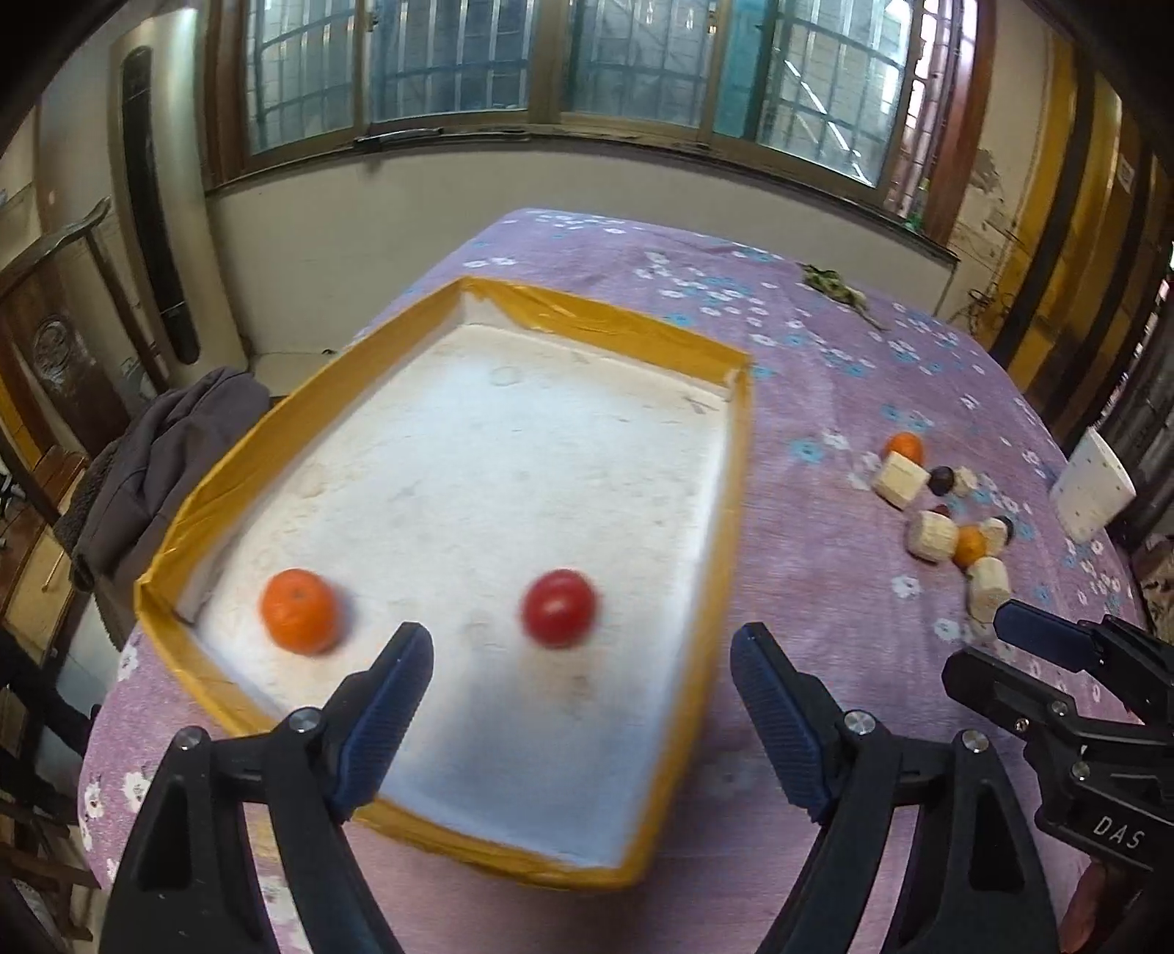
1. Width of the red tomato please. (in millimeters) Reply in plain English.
That'd be about 28 mm.
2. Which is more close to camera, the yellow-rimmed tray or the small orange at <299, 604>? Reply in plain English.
The small orange, it seems.
